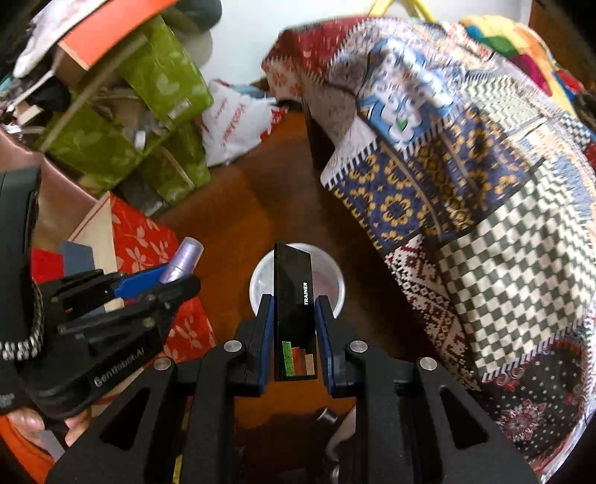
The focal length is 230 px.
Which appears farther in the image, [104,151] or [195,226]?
[195,226]

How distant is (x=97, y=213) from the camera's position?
1.431ft

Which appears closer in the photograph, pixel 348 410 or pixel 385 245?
pixel 385 245

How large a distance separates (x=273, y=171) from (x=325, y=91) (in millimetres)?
469

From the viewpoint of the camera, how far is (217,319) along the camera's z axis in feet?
2.088

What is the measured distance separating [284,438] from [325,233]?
632 millimetres

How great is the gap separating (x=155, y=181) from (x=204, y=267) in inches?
13.19

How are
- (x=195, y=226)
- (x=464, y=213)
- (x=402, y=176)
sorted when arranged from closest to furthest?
(x=464, y=213)
(x=402, y=176)
(x=195, y=226)

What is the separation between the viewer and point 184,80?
0.373 m

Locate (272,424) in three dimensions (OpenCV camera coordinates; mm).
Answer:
(-54, 519, 519)

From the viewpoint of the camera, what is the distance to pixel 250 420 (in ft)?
1.745

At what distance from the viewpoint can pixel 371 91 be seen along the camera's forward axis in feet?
0.685

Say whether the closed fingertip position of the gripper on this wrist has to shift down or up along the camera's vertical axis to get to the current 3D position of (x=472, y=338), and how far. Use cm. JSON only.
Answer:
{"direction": "down", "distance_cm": 7.7}

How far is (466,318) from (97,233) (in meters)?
0.727

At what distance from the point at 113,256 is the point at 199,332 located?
0.298m

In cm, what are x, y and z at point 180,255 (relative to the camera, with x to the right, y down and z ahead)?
(-8.8, 0.7, 16.9)

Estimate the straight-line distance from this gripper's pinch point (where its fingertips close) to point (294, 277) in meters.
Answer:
0.019

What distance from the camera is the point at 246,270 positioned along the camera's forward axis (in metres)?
0.668

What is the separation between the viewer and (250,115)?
2.258 feet

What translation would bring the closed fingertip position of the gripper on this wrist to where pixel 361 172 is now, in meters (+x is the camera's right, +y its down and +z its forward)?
(0.088, -0.129, 0.142)

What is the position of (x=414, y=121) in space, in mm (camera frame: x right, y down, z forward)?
(141, -143, 208)

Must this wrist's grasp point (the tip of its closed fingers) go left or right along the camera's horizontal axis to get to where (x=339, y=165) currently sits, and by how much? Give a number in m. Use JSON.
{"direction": "right", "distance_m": 0.060}

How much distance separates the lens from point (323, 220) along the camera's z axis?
67.2 cm

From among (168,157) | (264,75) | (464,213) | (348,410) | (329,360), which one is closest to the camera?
(329,360)

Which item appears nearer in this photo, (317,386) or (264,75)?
(317,386)

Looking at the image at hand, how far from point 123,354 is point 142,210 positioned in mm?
851

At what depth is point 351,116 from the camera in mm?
291
